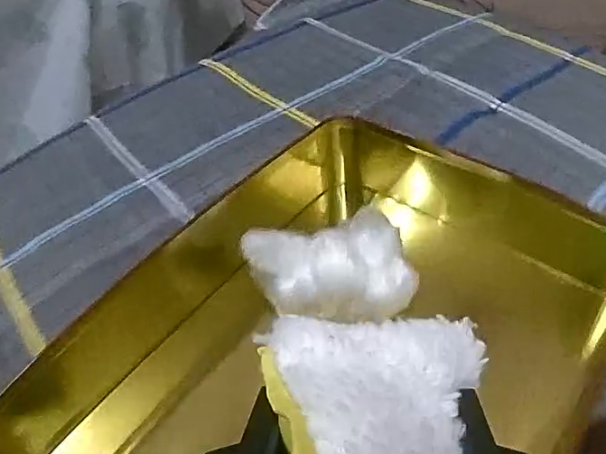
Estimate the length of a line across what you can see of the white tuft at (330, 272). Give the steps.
Actual size ≈ 6.6 cm
Edges: (259, 286), (406, 258)
Size in the image = √((406 − 259)² + (286 − 258)²) = 150 px
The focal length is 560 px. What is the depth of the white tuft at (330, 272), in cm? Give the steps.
Distance from the camera = focal length × actual size / size in the image = 560 × 6.6 / 150 = 24.6 cm
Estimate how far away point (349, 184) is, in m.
0.309
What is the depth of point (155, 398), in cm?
22.5
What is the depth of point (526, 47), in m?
0.441
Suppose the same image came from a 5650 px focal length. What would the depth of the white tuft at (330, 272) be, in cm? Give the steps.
Distance from the camera = focal length × actual size / size in the image = 5650 × 6.6 / 150 = 248.6 cm
